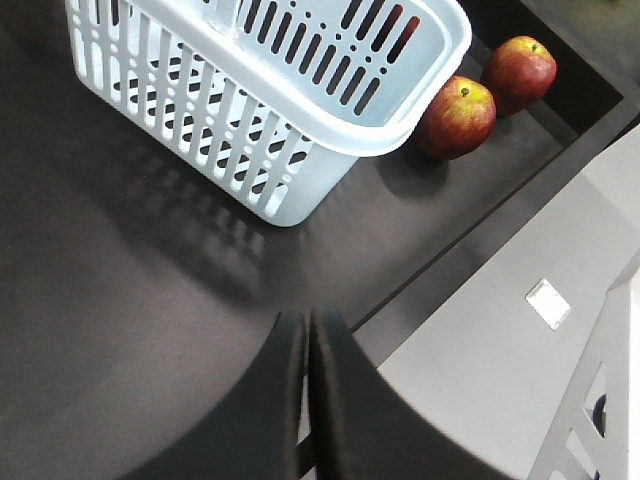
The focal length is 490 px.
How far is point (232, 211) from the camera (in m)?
0.388
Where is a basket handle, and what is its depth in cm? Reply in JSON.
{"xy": [223, 17], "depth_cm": 46.1}
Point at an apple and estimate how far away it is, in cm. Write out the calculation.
Pixel: (518, 74)
Edges: (501, 45), (535, 101)
Span in the image = sqrt((535 - 501)^2 + (101 - 45)^2) = 66 px
True span: about 7.1 cm
Distance from the camera = focal length * true span / span in the image = 490 * 7.1 / 66 = 52.7 cm
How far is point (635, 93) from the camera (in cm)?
57.9
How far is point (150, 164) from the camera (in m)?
0.385
